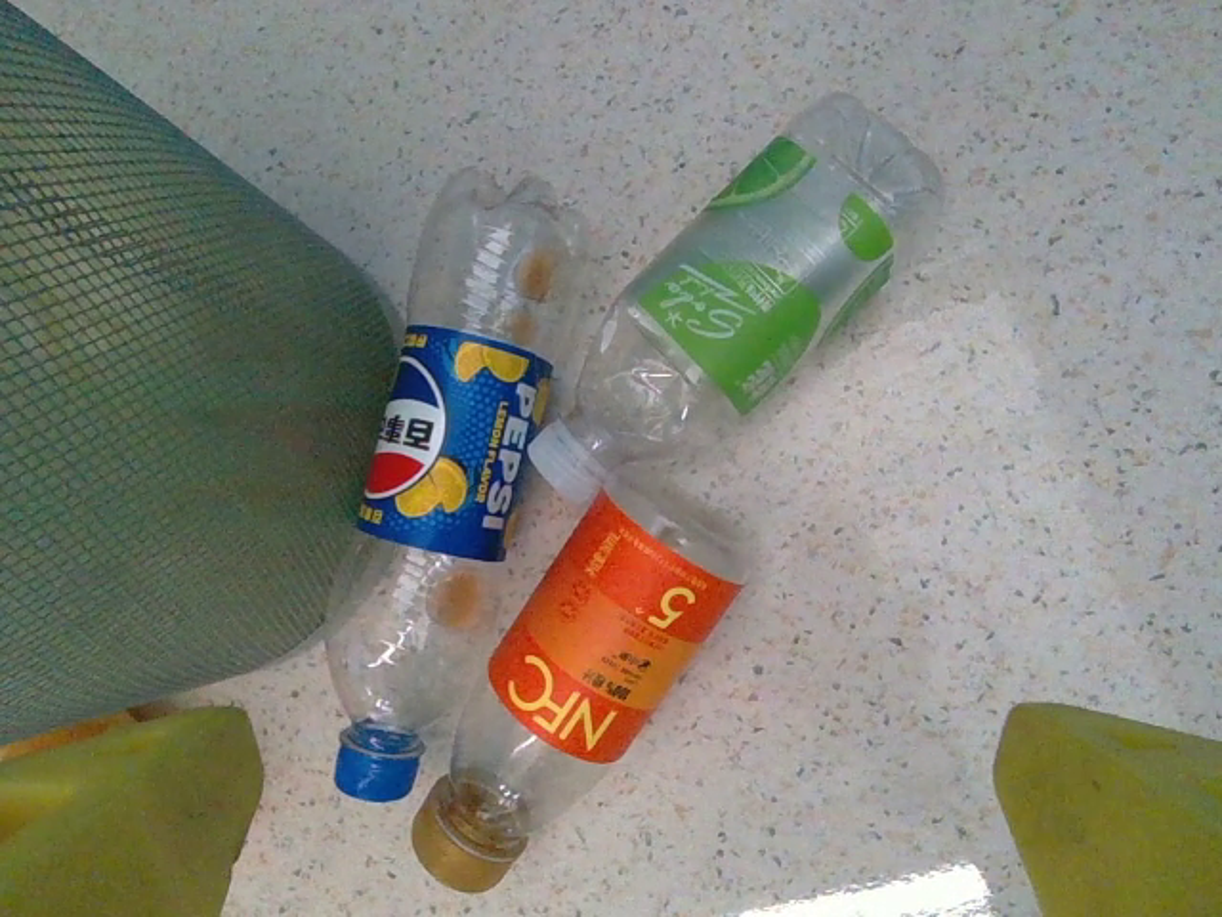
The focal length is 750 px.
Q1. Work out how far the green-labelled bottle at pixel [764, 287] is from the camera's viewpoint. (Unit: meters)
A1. about 0.234 meters

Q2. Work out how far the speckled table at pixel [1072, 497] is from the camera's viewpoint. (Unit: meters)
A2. about 0.255 meters

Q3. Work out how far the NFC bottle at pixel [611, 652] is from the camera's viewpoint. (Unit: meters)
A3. about 0.232 meters

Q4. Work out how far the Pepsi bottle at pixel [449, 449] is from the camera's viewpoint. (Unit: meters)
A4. about 0.258 meters

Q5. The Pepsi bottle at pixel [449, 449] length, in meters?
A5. about 0.227 meters

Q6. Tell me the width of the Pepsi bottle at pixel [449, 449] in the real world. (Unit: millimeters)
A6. about 54 millimeters

